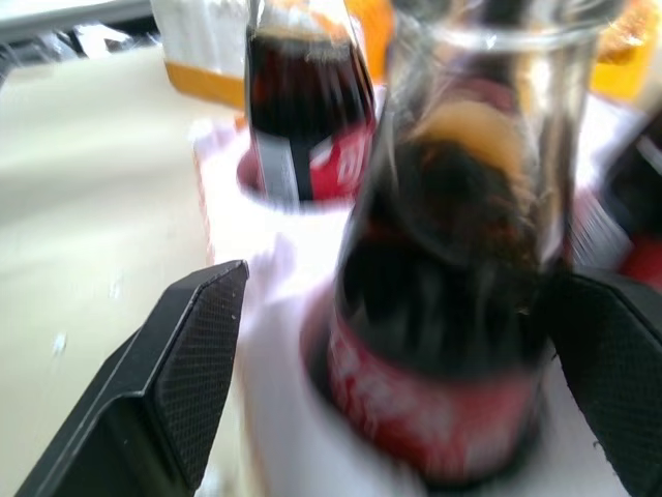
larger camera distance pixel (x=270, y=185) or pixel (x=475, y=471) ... pixel (x=270, y=185)
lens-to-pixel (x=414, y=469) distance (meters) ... 0.086
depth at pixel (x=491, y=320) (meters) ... 0.072
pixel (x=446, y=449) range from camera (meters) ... 0.083
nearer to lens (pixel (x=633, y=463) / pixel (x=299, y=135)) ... pixel (x=633, y=463)
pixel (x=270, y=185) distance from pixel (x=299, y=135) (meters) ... 0.023
